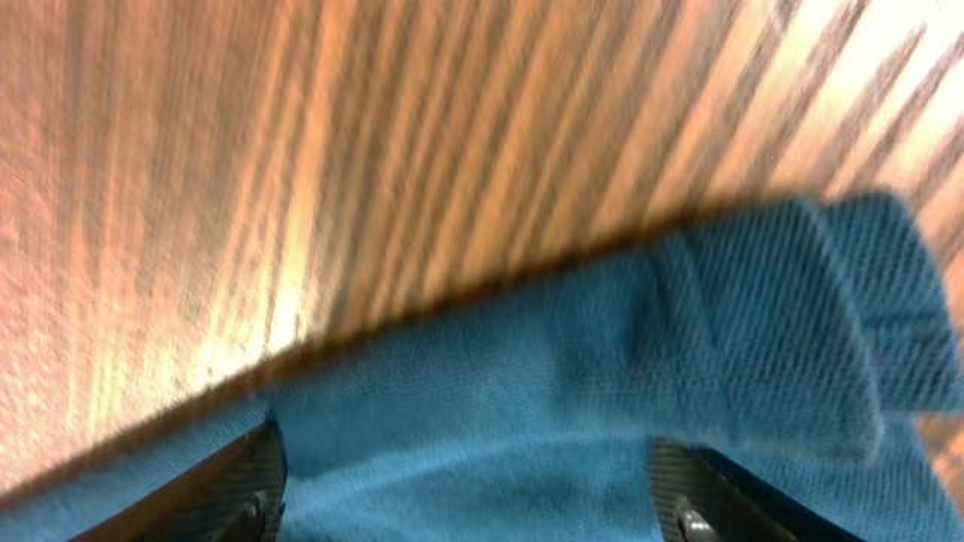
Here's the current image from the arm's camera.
Q: Where's the blue cloth @ column 750, row 339 relative to the claw, left or right?
A: right
